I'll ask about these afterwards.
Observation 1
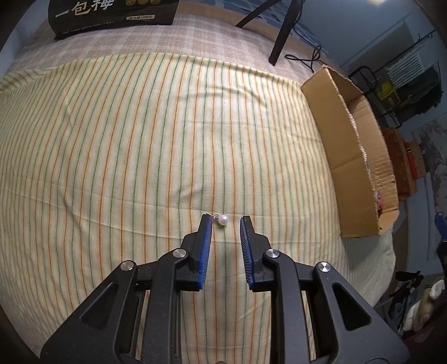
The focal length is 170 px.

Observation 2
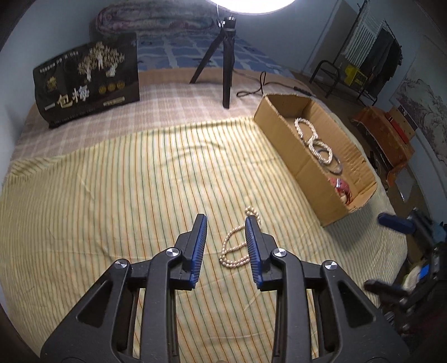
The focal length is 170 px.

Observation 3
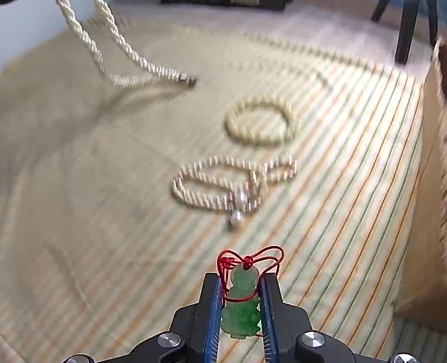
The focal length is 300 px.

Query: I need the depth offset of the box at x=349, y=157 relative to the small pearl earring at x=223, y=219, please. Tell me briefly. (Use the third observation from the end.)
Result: Around 0.036 m, I think.
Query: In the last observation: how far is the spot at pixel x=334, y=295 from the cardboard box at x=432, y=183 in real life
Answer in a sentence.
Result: The distance is about 0.088 m.
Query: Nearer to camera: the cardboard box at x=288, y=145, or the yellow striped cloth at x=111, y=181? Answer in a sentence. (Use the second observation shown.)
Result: The yellow striped cloth sits closer.
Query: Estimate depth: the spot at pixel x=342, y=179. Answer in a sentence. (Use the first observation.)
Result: The spot at pixel x=342, y=179 sits about 0.192 m away.
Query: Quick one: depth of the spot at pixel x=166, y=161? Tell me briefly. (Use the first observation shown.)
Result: 0.135 m.
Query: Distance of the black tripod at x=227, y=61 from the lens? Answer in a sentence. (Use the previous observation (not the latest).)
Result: It's 0.299 m away.
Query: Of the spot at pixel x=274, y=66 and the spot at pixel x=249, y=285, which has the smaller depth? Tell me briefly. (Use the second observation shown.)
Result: The spot at pixel x=249, y=285, by the look of it.
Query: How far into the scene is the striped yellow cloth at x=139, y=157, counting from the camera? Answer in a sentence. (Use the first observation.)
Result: That's 0.128 m.
